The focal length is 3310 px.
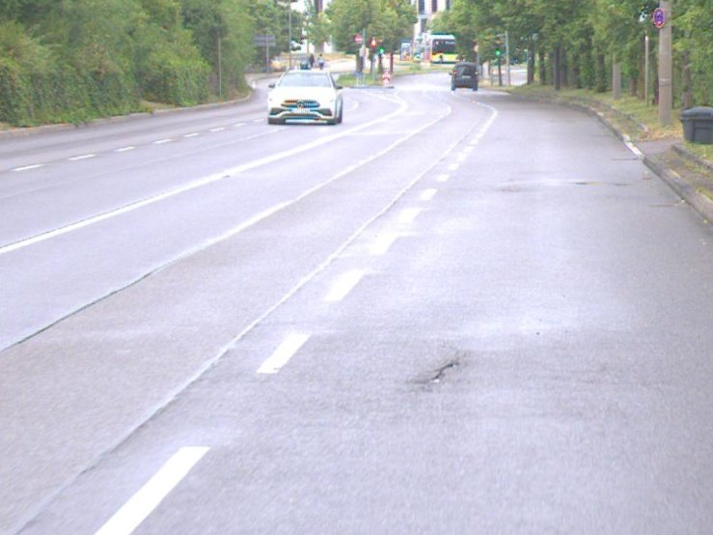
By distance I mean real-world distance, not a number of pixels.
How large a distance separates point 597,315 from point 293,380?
4789 mm

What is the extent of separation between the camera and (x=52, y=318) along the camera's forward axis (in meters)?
20.9

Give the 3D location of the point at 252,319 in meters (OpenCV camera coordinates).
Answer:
(-0.66, 0.32, 20.99)

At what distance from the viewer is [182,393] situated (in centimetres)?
1608

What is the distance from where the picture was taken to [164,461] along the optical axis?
13305mm

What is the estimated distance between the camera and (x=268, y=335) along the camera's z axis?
1930cm

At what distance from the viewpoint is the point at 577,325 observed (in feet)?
66.2

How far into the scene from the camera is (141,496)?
12309 mm

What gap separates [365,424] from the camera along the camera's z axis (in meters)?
14.7

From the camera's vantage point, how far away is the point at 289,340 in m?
19.3

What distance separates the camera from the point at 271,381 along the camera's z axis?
54.8 ft

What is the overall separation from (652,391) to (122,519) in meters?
5.24

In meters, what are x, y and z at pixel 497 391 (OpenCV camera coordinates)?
(0.69, 0.61, 16.30)

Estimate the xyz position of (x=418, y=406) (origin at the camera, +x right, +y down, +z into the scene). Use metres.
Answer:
(0.29, 0.65, 15.63)
